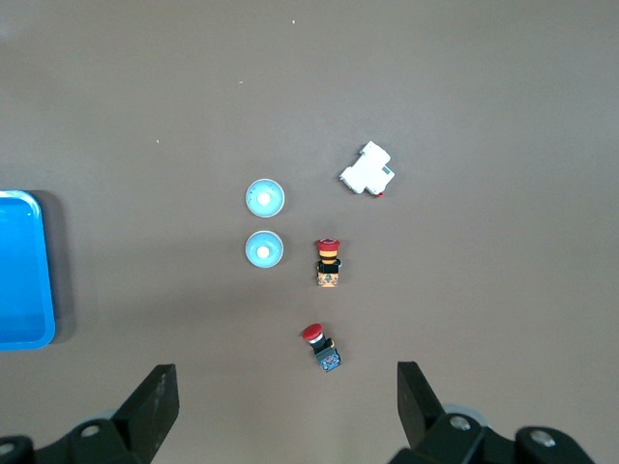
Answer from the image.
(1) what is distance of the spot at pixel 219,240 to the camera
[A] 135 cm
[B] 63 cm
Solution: [B]
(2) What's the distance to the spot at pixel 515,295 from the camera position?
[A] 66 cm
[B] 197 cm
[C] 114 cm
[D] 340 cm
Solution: [A]
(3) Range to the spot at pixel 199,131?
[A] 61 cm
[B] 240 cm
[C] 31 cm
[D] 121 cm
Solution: [A]
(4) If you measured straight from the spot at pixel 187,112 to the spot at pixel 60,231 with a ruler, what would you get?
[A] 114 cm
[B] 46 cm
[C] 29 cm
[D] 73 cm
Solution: [C]
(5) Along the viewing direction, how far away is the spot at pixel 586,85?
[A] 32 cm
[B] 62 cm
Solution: [B]
